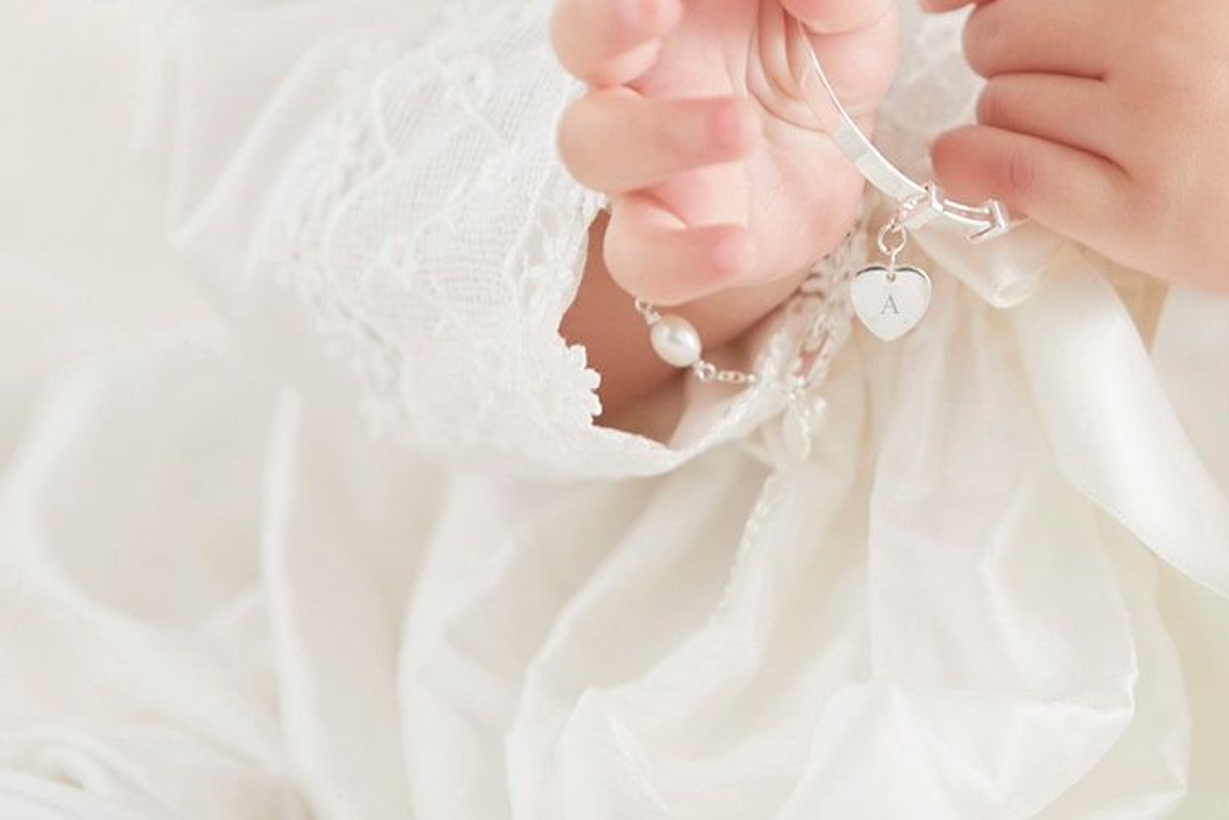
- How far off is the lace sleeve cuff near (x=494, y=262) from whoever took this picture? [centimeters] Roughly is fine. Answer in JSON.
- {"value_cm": 47}
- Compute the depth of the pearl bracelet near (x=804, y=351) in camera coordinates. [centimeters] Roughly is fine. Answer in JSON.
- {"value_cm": 48}
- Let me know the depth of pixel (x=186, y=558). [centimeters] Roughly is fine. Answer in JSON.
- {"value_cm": 53}
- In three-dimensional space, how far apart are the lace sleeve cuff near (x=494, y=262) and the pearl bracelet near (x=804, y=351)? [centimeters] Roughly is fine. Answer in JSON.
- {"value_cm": 4}
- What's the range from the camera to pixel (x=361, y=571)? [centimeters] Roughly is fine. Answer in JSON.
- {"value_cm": 52}
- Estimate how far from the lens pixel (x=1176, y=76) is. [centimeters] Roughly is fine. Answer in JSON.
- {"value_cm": 45}
